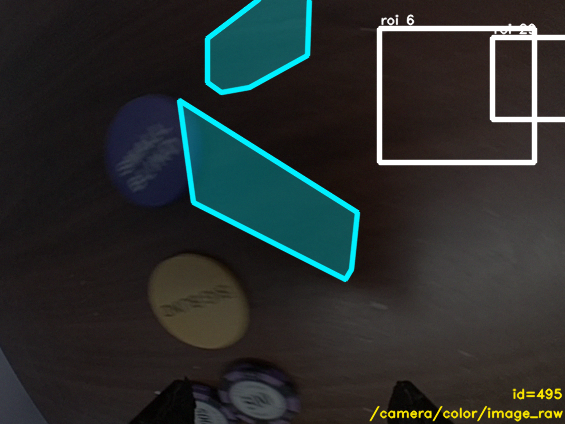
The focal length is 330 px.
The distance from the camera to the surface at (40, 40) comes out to 13.7 centimetres.
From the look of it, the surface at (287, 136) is 12.2 centimetres from the camera.
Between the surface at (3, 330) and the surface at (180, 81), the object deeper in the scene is the surface at (3, 330).
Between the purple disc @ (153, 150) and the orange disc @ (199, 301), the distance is 6.9 centimetres.
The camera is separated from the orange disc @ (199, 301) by 14.3 centimetres.
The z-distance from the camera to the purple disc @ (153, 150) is 13.1 centimetres.
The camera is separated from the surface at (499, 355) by 12.1 centimetres.
